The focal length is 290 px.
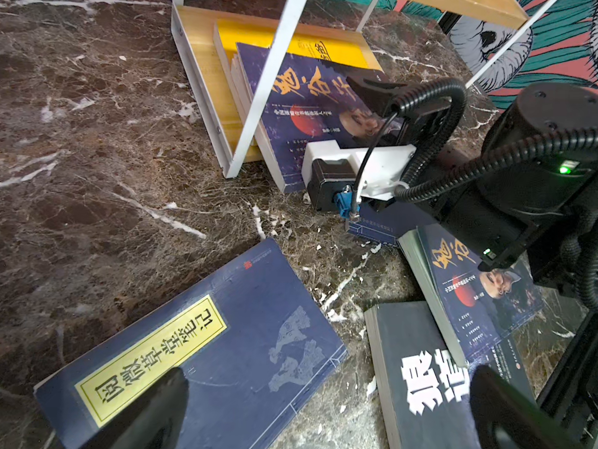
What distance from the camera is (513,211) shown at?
17.6 centimetres

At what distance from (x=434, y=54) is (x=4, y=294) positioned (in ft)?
2.620

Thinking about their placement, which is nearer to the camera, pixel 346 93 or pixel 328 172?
pixel 328 172

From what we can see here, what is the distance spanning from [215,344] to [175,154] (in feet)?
0.586

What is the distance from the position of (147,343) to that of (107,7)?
1.169 ft

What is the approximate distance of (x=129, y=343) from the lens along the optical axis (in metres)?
0.210

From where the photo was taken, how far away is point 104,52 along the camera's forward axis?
32.4cm

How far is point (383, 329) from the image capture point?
0.292 metres

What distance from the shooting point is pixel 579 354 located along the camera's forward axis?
0.417 metres

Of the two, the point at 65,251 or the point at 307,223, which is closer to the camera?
the point at 65,251

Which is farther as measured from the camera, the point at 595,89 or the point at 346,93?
the point at 595,89

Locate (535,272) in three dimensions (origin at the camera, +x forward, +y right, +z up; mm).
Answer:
(211, 186, -35)

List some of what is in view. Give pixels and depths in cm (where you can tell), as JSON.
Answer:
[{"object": "purple book", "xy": [302, 105], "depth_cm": 30.3}, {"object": "yellow book", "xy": [262, 37]}, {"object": "black wolf book", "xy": [422, 391], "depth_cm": 28.2}, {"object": "navy book", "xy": [198, 359], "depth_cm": 23.2}]

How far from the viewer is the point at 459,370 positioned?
31.0 centimetres

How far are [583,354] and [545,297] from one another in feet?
0.301

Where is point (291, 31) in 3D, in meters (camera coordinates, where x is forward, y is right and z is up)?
(0.180, -0.004, 0.113)

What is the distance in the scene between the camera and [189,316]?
23.7 centimetres

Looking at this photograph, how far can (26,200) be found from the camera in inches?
9.72
